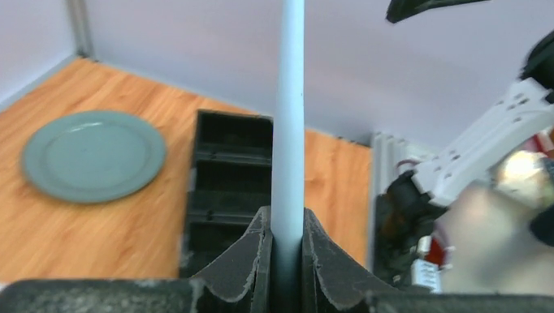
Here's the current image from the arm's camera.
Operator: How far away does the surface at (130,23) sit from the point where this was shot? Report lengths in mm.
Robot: roughly 813 millimeters
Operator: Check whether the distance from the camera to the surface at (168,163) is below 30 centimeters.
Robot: nope
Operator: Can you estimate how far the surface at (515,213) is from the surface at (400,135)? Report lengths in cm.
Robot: roughly 30.2 centimeters
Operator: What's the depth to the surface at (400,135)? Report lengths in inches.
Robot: roughly 33.3 inches
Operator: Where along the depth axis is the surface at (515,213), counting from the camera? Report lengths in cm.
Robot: roughly 74.0 centimeters
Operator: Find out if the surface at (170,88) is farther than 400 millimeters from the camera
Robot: yep
